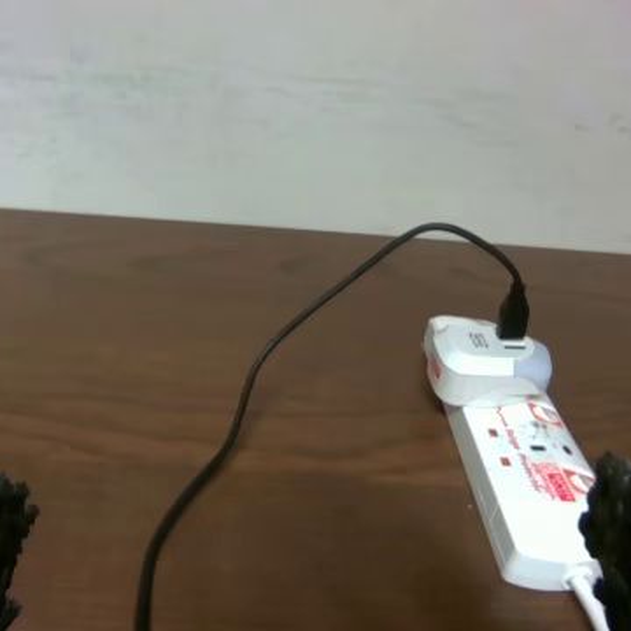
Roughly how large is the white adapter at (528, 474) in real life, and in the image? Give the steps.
Actual span ≈ 15.8 cm
Endpoints: (472, 319), (570, 587)
Span in pixels = sqrt((570 - 472)^2 + (587 - 319)^2) = 285 px
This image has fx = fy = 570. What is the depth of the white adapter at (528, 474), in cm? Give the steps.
Distance from the camera = focal length * actual span / span in pixels = 570 * 15.8 / 285 = 31.6 cm
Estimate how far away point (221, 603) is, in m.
0.25
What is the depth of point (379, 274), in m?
0.53
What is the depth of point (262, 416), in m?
0.36
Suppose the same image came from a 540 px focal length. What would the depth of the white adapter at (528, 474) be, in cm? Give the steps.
Distance from the camera = focal length * actual span / span in pixels = 540 * 15.8 / 285 = 29.9 cm
